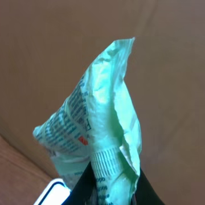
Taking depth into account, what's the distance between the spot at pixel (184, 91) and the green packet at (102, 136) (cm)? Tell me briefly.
Straight line: 23.6cm.
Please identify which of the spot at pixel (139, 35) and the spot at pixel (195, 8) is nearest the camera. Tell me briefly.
The spot at pixel (195, 8).
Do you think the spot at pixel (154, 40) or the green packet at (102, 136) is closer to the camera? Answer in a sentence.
That would be the green packet at (102, 136).
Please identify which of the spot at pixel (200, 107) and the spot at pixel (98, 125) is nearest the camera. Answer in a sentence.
The spot at pixel (98, 125) is nearer the lens.
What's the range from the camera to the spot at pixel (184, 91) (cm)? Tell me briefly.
Approximately 27.3cm.
